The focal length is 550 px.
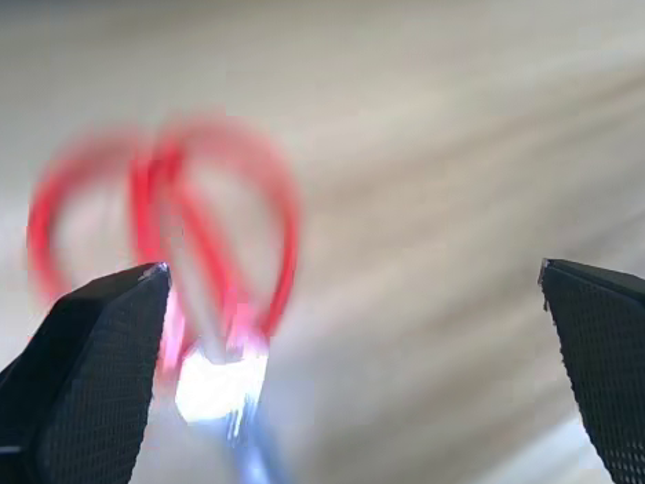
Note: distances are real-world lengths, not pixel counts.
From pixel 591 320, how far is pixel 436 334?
11.0cm

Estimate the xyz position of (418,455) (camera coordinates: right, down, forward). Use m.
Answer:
(0.031, 0.070, 0.180)

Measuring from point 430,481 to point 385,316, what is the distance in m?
0.06

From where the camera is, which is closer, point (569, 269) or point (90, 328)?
point (90, 328)

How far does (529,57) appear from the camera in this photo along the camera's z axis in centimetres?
26.7

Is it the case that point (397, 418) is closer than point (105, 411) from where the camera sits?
No

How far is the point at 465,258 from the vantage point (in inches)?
8.35

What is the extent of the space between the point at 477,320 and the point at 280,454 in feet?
0.28

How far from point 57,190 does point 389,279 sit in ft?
0.40

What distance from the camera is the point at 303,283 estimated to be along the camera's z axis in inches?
7.55

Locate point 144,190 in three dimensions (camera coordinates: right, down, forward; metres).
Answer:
(-0.063, -0.018, 0.190)

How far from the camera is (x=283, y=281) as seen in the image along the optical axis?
0.19 meters

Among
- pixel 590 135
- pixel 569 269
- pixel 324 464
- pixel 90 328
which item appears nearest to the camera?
pixel 90 328

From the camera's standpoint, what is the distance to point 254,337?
0.18 meters

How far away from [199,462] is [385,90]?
0.535 ft

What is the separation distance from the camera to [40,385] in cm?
6.4

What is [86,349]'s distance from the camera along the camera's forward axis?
0.226 ft

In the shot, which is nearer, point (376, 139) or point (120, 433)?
point (120, 433)

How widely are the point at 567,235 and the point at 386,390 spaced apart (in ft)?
0.35

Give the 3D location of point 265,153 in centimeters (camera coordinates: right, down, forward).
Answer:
(-2.2, -3.4, 20.7)

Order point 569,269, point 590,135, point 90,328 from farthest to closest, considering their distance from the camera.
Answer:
point 590,135, point 569,269, point 90,328

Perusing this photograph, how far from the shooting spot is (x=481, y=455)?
0.607 ft

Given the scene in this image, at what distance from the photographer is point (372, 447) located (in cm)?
17.7
